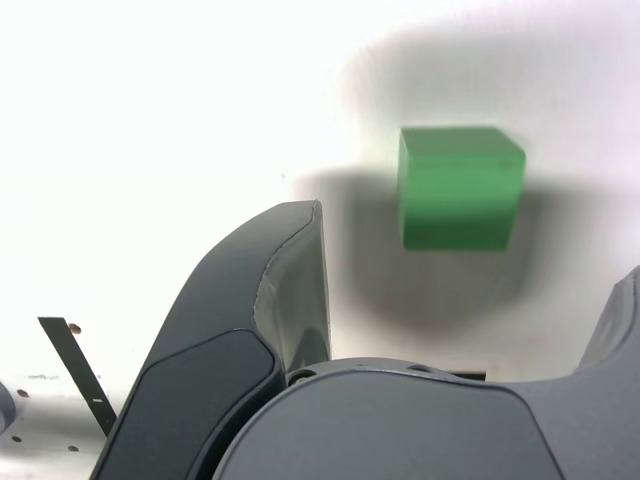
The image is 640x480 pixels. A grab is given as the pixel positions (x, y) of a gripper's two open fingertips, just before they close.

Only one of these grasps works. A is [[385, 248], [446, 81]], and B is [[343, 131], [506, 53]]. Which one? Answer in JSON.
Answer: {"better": "A", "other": "slips"}

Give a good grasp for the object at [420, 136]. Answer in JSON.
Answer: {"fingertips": [[439, 255], [452, 79]]}

